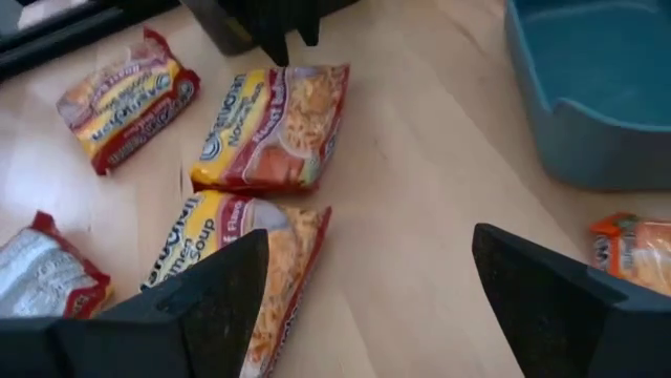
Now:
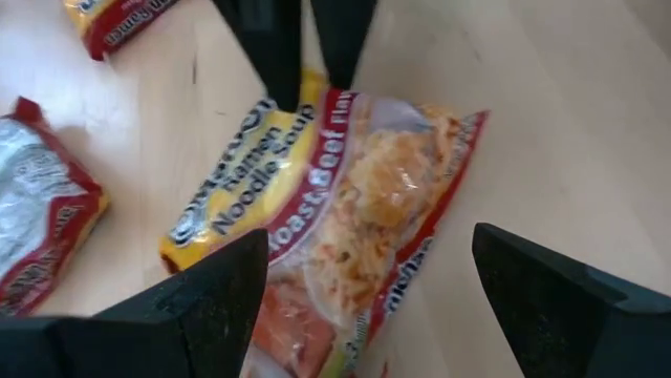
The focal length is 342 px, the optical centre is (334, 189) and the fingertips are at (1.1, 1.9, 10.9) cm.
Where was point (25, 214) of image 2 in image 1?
[46, 305]
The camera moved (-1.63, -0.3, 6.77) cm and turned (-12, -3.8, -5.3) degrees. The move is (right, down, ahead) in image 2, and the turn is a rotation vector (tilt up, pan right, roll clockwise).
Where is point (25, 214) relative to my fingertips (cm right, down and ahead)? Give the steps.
Match in image 1: (46, 305)
Lens distortion: small
Without the rotation = (46, 305) rotated by (12, 3.8, 5.3) degrees = (87, 202)
Shift in x = 87 − 25 = 62 px
Pixels from centre = 87 − 334 = -247 px
Depth = (focal length × move right − pixels from centre × move ahead) ÷ shift = (342 × (-1.63) − (-247) × 6.77) ÷ 62 = (-557.46 − (-1672.19)) ÷ 62 = 1114.73 ÷ 62 = 18.0 cm
Right of the camera ≈ -16.5 cm
Down from the camera ≈ 1.3 cm
Offset = (right, down, depth) − fingertips = (-16.5, 1.3, 18.0) − (1.1, 1.9, 10.9) = (-17.6, -0.6, 7.1) cm
If I closed now, would that point be between the fingertips? no
